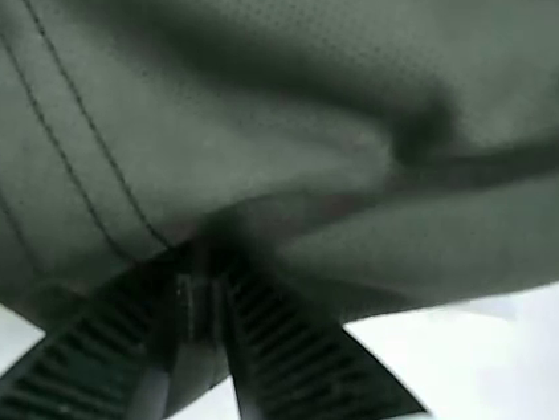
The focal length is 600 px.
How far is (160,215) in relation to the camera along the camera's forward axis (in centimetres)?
10.8

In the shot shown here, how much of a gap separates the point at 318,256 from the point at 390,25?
0.04 meters

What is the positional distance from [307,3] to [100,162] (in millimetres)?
45

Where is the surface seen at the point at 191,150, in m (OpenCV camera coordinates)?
(-0.016, -0.011, 0.106)

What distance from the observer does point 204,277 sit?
0.11 metres

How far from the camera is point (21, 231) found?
4.26 inches

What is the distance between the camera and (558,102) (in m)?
0.11

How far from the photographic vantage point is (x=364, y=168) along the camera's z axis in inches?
4.39

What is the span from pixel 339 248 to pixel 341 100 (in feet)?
0.09

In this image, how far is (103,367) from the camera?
0.296ft

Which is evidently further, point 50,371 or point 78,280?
point 78,280

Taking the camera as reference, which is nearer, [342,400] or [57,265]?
[342,400]

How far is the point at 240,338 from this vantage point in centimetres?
9.8

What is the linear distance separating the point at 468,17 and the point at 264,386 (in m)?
0.07

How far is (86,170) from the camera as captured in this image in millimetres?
105

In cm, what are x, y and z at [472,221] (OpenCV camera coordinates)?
(3.5, 0.2, 11.4)

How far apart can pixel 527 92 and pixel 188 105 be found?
5.9 cm

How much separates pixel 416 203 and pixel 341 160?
0.02 m

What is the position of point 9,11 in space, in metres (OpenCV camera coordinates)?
(-0.045, -0.033, 0.097)

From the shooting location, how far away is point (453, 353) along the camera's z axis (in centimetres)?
12.9

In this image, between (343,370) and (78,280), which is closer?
(343,370)
